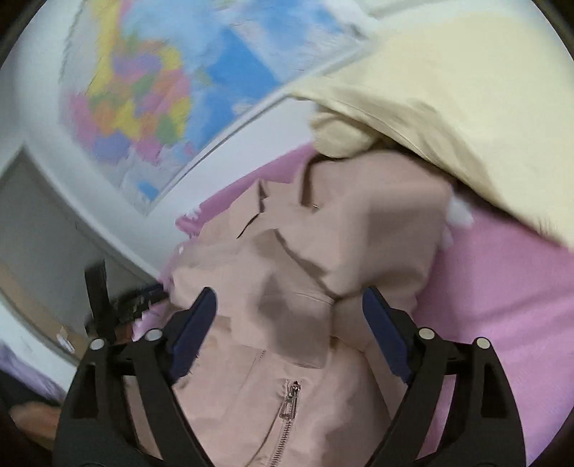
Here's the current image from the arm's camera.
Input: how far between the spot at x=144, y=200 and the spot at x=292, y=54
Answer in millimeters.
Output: The distance is about 703 millimeters.
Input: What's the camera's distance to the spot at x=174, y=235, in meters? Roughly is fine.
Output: Roughly 0.81 meters from the viewpoint.
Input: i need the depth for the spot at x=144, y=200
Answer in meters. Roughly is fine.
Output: Roughly 0.68 meters from the viewpoint.
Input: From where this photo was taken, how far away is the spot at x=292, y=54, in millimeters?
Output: Estimated at 264 millimeters.
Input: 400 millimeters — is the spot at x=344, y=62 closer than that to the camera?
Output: Yes
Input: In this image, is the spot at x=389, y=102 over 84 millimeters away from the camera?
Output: Yes
